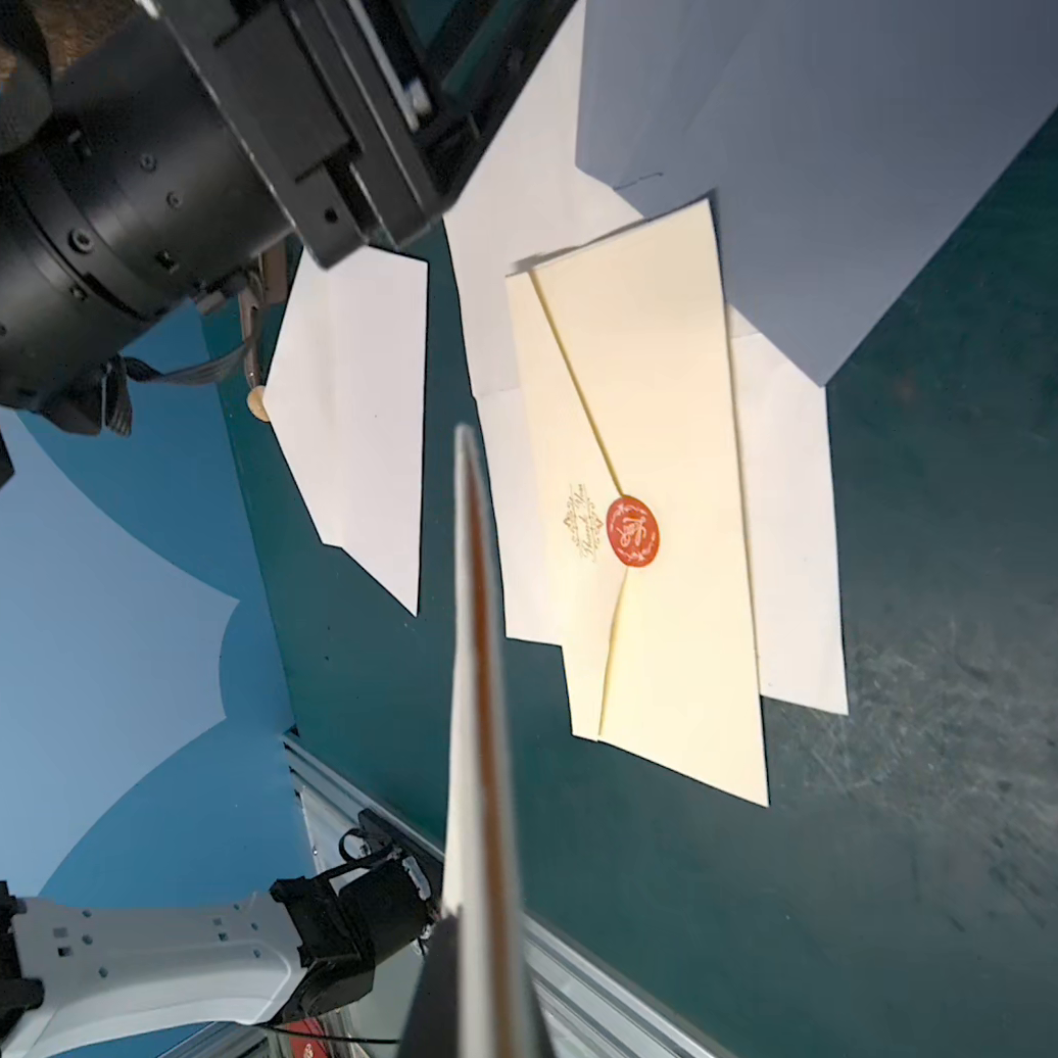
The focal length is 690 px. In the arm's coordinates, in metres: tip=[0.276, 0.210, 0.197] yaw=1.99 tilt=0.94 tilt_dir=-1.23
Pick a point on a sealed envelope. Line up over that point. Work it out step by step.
Sealed envelope: pixel (644, 426)
Where the gripper would land: (995, 600)
Gap right in the image: about -0.128 m
Gap up in the image: about 0.025 m
Image right, in the arm's axes = (cos(yaw), sin(yaw)) = (cos(1.99), sin(1.99)) = (-0.407, 0.913)
Image up, in the arm's axes = (-sin(yaw), cos(yaw)) = (-0.913, -0.407)
Move = gap right * image right + gap up * image up = -0.128 * (-0.407, 0.913) + 0.025 * (-0.913, -0.407) = (0.029, -0.127) m
Target = tip + move = (0.276, 0.210) + (0.029, -0.127) = (0.305, 0.083) m
Distance to move = sqrt(0.029^2 + (-0.127)^2) = 0.130 m
Lined up before the move (within 0.02 m)? 0.130 >= 0.02, so no
